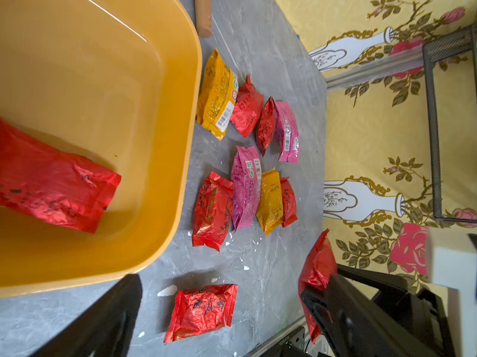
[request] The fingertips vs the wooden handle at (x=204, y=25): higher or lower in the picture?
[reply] The fingertips are lower in the picture.
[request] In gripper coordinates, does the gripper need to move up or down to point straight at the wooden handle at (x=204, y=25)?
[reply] Move the gripper up.
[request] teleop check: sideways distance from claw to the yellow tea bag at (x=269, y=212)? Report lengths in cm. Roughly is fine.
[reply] It comes to 7 cm right.
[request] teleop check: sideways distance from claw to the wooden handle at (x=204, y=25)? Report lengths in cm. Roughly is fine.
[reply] It comes to 4 cm left.
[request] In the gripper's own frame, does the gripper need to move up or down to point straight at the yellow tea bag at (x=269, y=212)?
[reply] Move the gripper down.
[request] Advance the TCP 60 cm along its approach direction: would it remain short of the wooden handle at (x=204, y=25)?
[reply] Nope.
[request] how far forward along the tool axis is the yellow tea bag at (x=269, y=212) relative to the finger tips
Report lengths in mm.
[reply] Still 237 mm.
